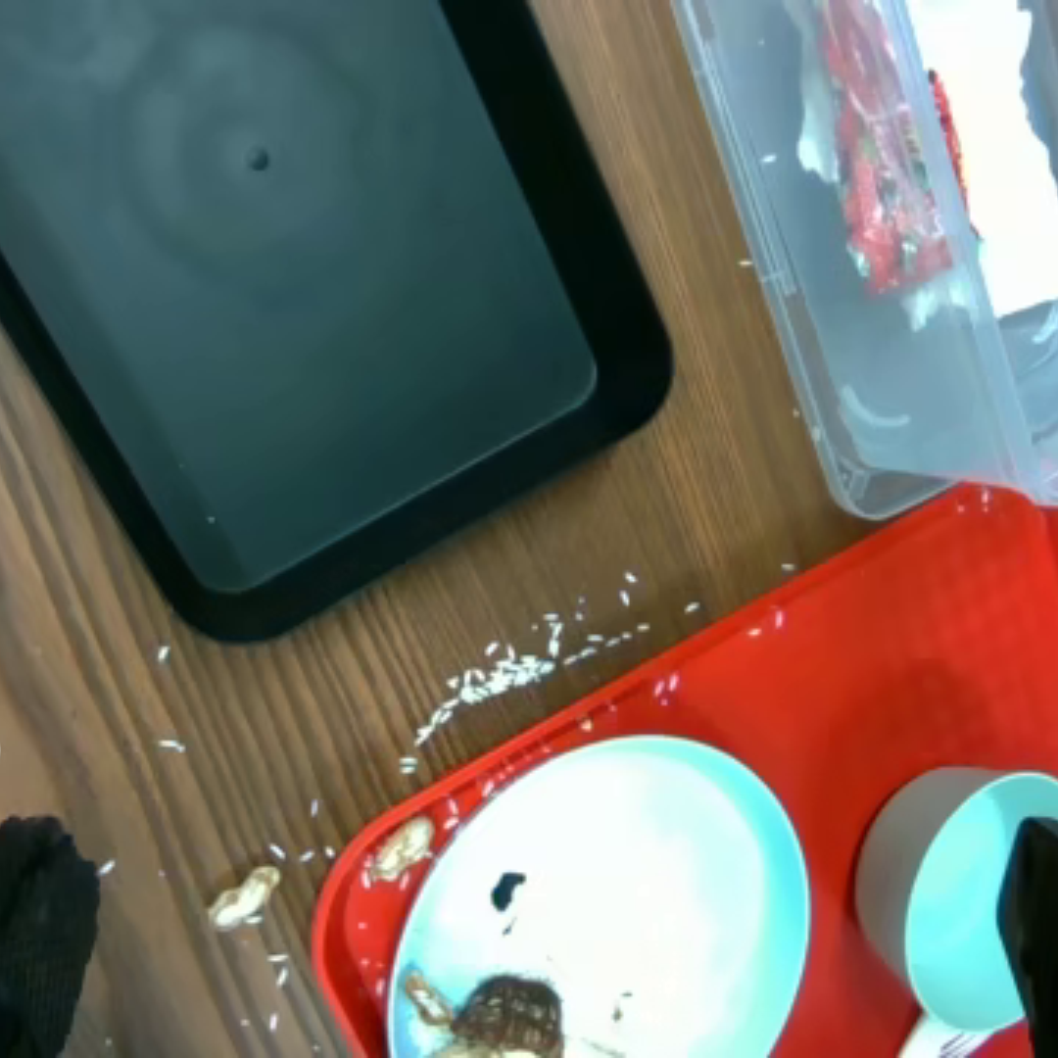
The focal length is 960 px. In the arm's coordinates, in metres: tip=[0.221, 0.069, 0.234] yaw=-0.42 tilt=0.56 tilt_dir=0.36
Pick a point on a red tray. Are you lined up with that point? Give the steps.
Red tray: at (921, 659)
Where the gripper would land: (241, 577)
Offset right in the picture ≈ 0.307 m
Offset up in the picture ≈ -0.051 m
Picture right, in the arm's axes = (cos(yaw), sin(yaw)) = (cos(-0.42), sin(-0.42)) = (0.913, -0.408)
Picture up, in the arm's axes = (-sin(yaw), cos(yaw)) = (0.408, 0.913)
Move = offset right × picture right + offset up × picture up = 0.307 × (0.913, -0.408) + (-0.051) × (0.408, 0.913) = (0.259, -0.172) m
Goal = tip + move = (0.221, 0.069) + (0.259, -0.172) = (0.480, -0.103) m
Distance to move = √(0.259² + (-0.172)²) = 0.311 m
Lined up (within 0.02 m)? 0.311 ≥ 0.02, so no
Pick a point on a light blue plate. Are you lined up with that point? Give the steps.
Light blue plate: at (653, 921)
Where the gripper would land: (241, 577)
Offset right in the picture ≈ 0.160 m
Offset up in the picture ≈ -0.148 m
Picture right, in the arm's axes = (cos(yaw), sin(yaw)) = (cos(-0.42), sin(-0.42)) = (0.913, -0.408)
Picture up, in the arm's axes = (-sin(yaw), cos(yaw)) = (0.408, 0.913)
Move = offset right × picture right + offset up × picture up = 0.160 × (0.913, -0.408) + (-0.148) × (0.408, 0.913) = (0.086, -0.200) m
Goal = tip + move = (0.221, 0.069) + (0.086, -0.200) = (0.307, -0.131) m
Distance to move = √(0.086² + (-0.200)²) = 0.218 m
Lined up (within 0.02 m)? 0.218 ≥ 0.02, so no
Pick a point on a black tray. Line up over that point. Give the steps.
Black tray: at (315, 280)
Where the gripper would land: (241, 577)
Offset right in the picture ≈ 0.025 m
Offset up in the picture ≈ 0.100 m
Picture right, in the arm's axes = (cos(yaw), sin(yaw)) = (cos(-0.42), sin(-0.42)) = (0.913, -0.408)
Picture up, in the arm's axes = (-sin(yaw), cos(yaw)) = (0.408, 0.913)
Move = offset right × picture right + offset up × picture up = 0.025 × (0.913, -0.408) + 0.100 × (0.408, 0.913) = (0.064, 0.081) m
Goal = tip + move = (0.221, 0.069) + (0.064, 0.081) = (0.285, 0.150) m
Distance to move = √(0.064² + 0.081²) = 0.103 m
Lined up before the move (within 0.02 m)? 0.103 ≥ 0.02, so no
